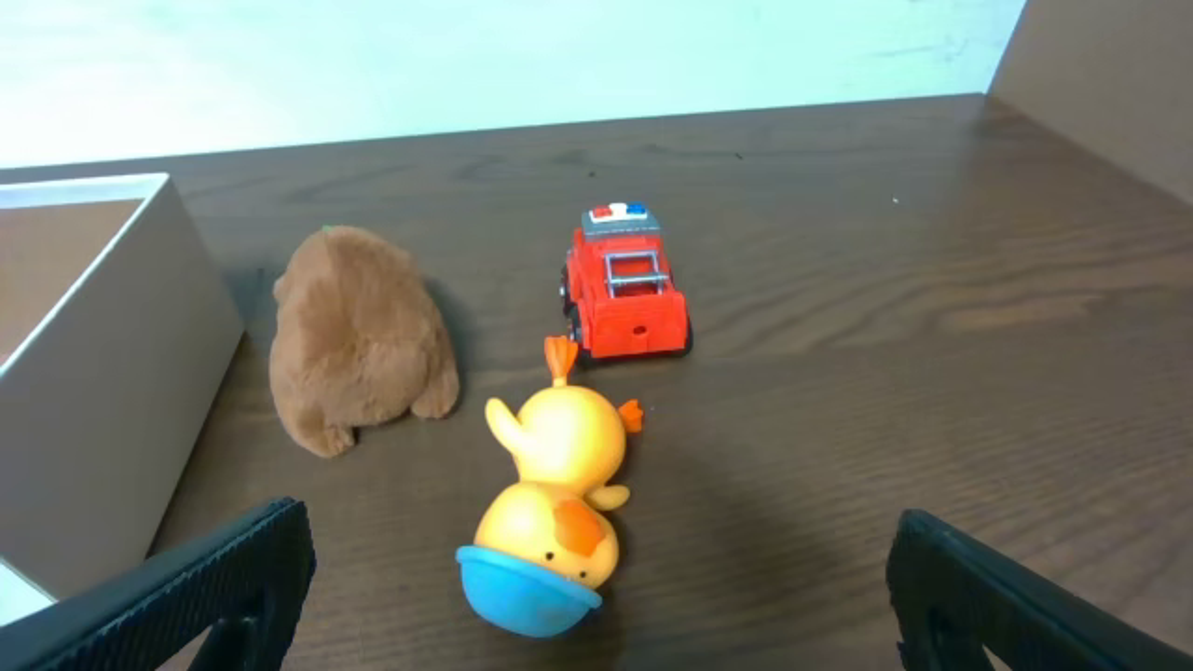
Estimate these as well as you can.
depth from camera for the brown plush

Around 27.6 cm.

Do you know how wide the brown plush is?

Around 7.9 cm.

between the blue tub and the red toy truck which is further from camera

The red toy truck.

